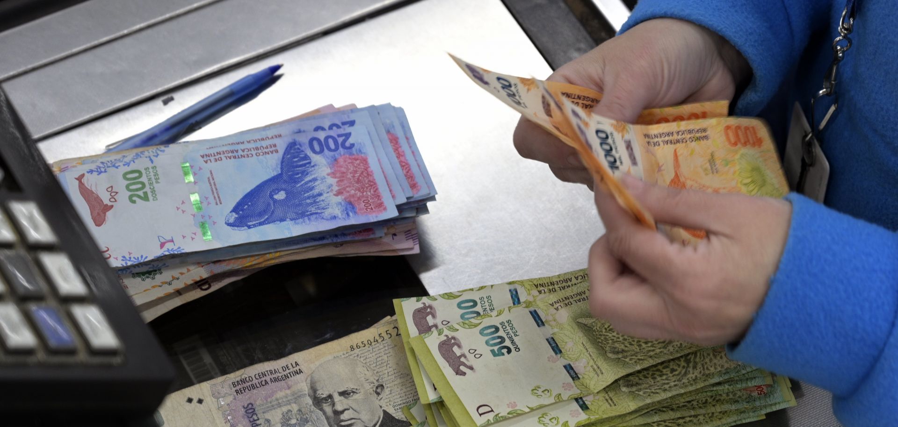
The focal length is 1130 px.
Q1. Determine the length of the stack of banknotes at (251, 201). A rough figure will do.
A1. 154 mm

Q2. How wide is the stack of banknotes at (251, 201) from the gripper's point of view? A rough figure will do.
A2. 60 mm

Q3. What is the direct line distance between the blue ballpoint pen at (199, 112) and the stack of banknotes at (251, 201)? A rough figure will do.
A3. 75 mm

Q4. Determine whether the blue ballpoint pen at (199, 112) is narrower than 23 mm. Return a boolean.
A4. True

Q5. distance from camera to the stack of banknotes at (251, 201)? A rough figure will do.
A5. 506 mm

